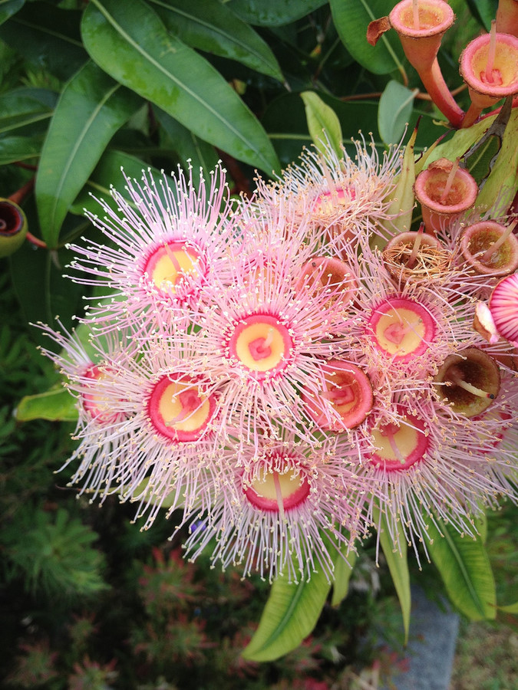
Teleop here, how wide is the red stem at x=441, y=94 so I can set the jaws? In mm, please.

5 millimetres

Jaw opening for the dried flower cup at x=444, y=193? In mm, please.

15 millimetres

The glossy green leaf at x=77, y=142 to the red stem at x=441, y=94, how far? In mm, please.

112 millimetres

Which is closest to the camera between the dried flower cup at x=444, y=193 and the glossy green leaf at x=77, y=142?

the dried flower cup

